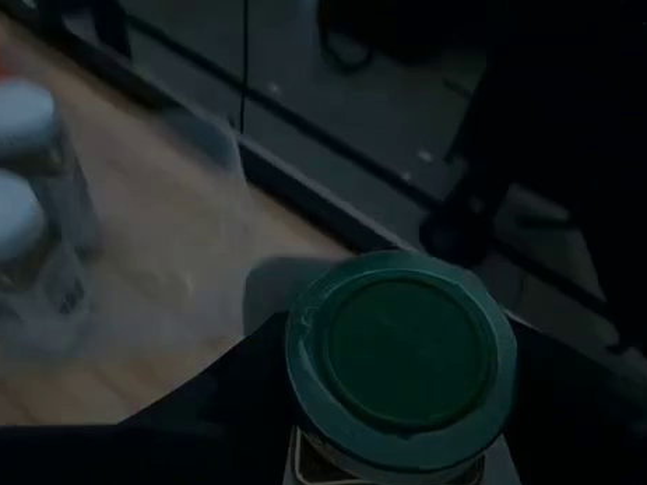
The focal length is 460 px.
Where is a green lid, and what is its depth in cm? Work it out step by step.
Pixel: (405, 344)
Edge pixels: (322, 350), (492, 350)
Apparent span = 492 − 322 = 170 px
Physical span ≈ 3.4 cm
Distance from the camera = focal length × physical span ÷ apparent span = 460 × 3.4 ÷ 170 = 9.2 cm
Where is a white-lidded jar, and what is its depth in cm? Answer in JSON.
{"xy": [6, 106], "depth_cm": 24.2}
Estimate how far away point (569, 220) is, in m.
1.763
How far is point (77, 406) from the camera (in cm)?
26.0
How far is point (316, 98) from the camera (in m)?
1.957
